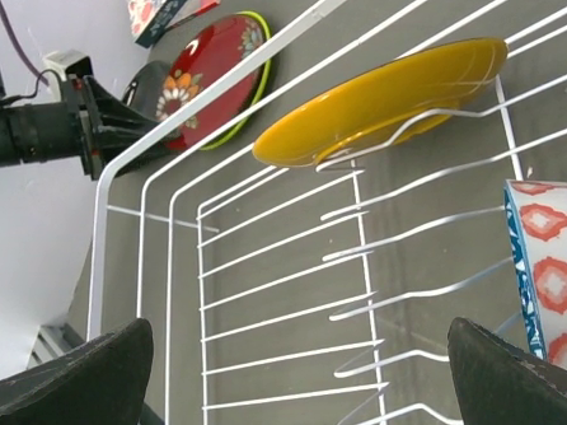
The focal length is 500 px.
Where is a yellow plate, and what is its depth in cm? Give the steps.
Location: (356, 116)
Opposite edges: (259, 160), (507, 46)
Apparent size = √((507 - 259)² + (160 - 46)²) = 273 px
Physical size ≈ 14.0 cm
Distance from the camera = focal length · physical size / apparent size = 500 · 14.0 / 273 = 25.6 cm
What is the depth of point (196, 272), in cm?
50.9
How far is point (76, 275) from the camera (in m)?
0.80
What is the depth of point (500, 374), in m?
0.11
